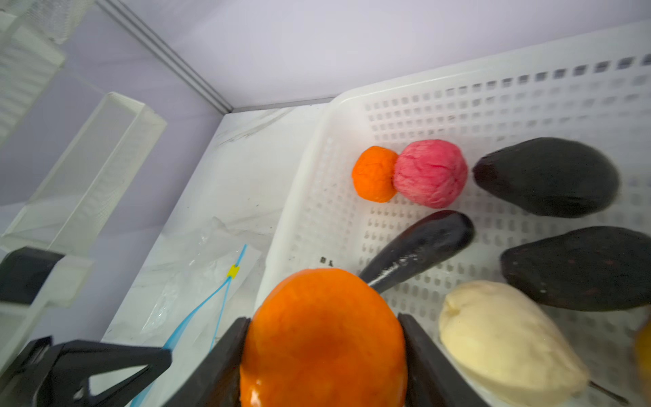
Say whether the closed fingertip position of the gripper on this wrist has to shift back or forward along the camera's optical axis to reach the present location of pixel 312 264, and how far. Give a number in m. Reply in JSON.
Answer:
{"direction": "forward", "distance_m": 0.156}

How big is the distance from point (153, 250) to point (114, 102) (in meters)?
0.340

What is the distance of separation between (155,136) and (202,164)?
153 mm

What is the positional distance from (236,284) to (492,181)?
38.3 centimetres

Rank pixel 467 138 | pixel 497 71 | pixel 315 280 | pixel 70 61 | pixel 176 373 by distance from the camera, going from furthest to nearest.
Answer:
pixel 70 61 > pixel 176 373 > pixel 467 138 > pixel 497 71 > pixel 315 280

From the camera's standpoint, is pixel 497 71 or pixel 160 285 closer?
pixel 497 71

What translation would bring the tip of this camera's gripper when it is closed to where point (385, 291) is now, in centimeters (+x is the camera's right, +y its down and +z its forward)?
(7.4, 5.1, 16.6)

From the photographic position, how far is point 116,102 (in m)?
0.510

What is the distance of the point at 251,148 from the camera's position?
54.0 cm

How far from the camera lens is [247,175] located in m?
0.504

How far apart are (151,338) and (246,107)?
56.6 cm

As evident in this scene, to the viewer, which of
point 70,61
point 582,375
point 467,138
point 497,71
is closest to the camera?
point 582,375

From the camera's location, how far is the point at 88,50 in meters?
0.494

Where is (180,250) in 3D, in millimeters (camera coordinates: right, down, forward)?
(-323, 115, 521)

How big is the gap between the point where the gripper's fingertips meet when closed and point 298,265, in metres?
0.146

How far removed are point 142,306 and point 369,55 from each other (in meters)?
0.667

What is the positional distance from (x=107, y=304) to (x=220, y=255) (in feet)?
1.381

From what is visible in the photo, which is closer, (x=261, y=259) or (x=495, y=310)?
(x=495, y=310)

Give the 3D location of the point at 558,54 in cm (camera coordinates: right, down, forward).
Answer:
(17.4, -9.7, 16.6)

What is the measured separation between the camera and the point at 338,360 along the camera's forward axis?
0.069 m

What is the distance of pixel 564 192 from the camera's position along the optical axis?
0.168 m

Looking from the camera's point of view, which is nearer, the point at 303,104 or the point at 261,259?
the point at 261,259

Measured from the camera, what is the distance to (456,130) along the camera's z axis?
0.239m

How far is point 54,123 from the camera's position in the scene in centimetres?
46.5

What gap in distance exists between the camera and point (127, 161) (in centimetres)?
46.3

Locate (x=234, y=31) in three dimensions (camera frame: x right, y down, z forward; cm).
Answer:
(-17.2, -30.3, 44.6)

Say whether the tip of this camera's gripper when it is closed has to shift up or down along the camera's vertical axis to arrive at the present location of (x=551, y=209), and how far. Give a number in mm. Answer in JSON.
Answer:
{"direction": "up", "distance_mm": 41}
